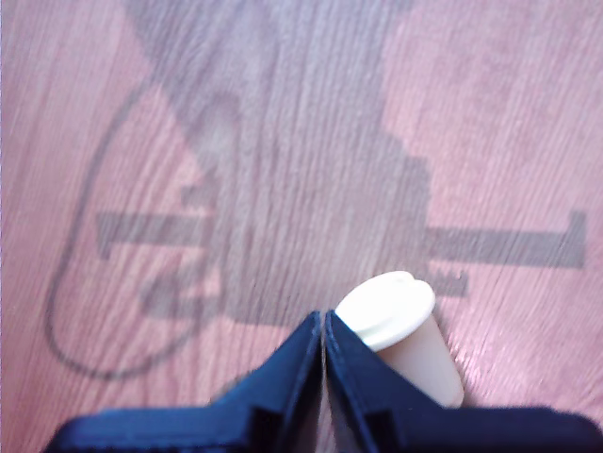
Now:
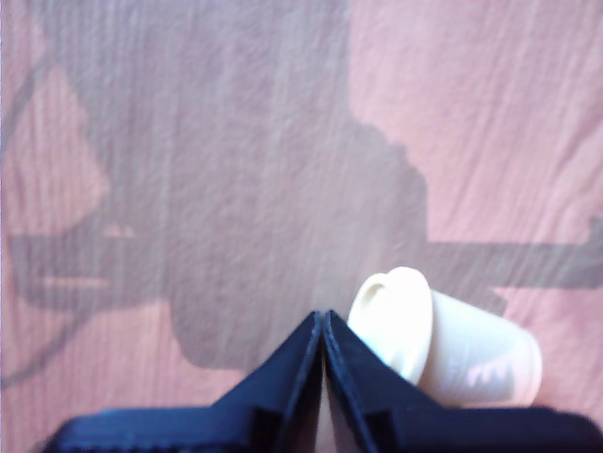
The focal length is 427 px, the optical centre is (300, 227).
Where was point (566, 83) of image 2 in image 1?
out of view
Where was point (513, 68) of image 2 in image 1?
out of view
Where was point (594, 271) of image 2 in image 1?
out of view
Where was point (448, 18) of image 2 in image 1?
out of view
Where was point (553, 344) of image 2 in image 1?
out of view
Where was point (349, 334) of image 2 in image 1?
on the gripper
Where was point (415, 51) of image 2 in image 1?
out of view
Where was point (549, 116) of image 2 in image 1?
out of view
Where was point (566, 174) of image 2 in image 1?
out of view
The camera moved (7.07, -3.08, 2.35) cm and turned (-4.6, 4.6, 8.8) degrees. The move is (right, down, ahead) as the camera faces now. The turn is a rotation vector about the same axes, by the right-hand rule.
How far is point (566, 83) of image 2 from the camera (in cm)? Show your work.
In image 1: out of view, so can't triangulate
Estimated depth ≈ 11.8 cm
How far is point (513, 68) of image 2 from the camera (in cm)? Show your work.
In image 1: out of view, so can't triangulate
Estimated depth ≈ 11.9 cm
